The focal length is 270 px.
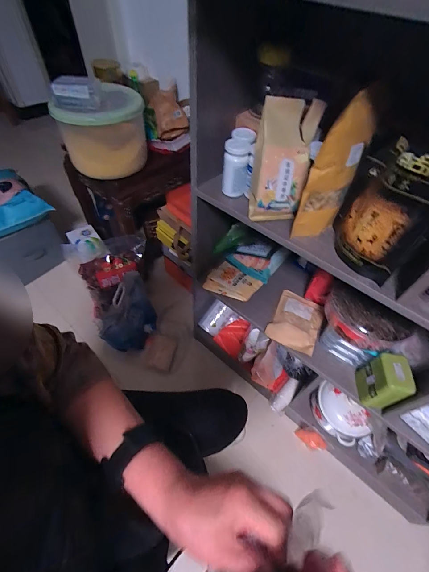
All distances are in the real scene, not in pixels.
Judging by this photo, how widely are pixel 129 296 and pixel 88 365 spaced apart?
71.8 centimetres

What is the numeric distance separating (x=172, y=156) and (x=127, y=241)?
369 mm

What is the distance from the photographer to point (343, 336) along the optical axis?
0.659 meters

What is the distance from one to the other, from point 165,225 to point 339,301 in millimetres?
790

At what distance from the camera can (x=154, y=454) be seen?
28.2 cm

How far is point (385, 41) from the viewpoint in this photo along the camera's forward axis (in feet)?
1.340

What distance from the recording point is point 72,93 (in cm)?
73.8

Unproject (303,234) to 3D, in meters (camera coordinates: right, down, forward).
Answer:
(0.173, -0.101, 0.526)

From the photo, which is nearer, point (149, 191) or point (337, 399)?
point (337, 399)

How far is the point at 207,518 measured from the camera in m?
0.236

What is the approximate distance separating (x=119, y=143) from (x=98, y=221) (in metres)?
0.448

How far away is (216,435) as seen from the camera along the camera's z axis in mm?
537

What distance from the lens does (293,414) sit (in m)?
1.006

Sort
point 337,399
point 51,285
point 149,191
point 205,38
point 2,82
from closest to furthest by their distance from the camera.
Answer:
point 205,38 < point 337,399 < point 149,191 < point 51,285 < point 2,82

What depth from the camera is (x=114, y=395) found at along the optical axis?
0.330m

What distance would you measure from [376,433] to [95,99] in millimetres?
1299

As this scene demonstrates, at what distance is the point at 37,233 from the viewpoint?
1.200 meters

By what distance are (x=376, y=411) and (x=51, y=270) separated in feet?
4.734

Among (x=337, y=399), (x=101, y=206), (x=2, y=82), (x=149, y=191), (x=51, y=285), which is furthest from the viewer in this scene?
(x=2, y=82)

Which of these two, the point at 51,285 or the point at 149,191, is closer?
the point at 149,191

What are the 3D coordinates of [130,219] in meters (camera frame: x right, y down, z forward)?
(-0.391, -0.310, 1.269)

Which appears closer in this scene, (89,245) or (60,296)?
(89,245)

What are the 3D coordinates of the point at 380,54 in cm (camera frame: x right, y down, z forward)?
(26.2, -36.6, 42.9)
